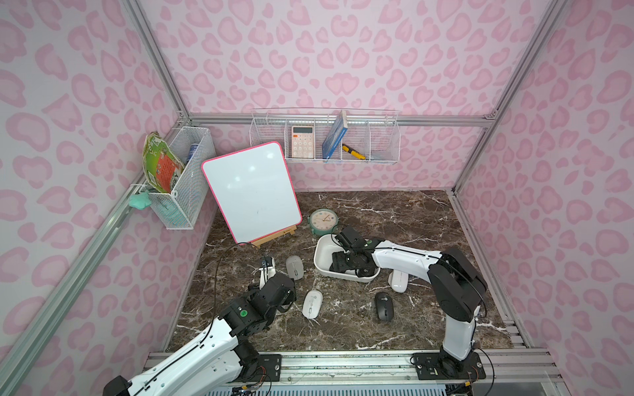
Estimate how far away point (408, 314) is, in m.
0.853
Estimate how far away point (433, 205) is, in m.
1.171
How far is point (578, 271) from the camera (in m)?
0.686
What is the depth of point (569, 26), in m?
0.700
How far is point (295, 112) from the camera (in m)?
0.969
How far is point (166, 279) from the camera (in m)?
0.873
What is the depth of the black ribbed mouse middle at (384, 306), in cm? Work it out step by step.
Real span ≈ 9.8 cm
Edges: (384, 292), (384, 321)
Span in the image = 321 - 292 = 29 px
Focal length ≈ 250 px
Distance from the camera = focal length × real span / span in the image = 250 × 9.8 / 29 = 84.5 cm
